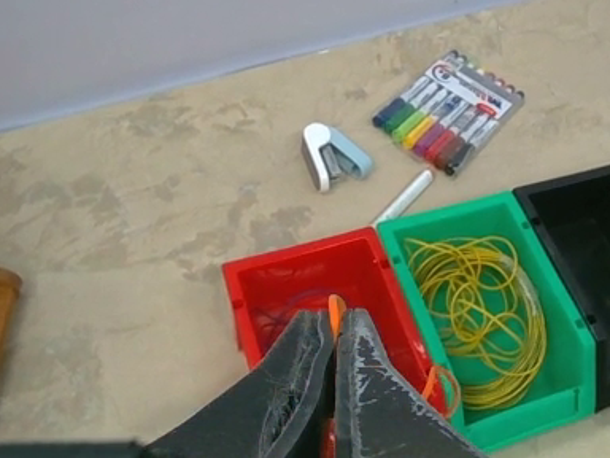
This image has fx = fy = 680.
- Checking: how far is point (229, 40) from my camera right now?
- 68.4 cm
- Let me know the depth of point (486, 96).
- 69.0 cm
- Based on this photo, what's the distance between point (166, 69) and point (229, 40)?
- 6.8 cm
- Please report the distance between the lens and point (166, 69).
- 68.3 cm
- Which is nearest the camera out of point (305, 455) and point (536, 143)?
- Point (305, 455)
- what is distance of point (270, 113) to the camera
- 68.3 cm
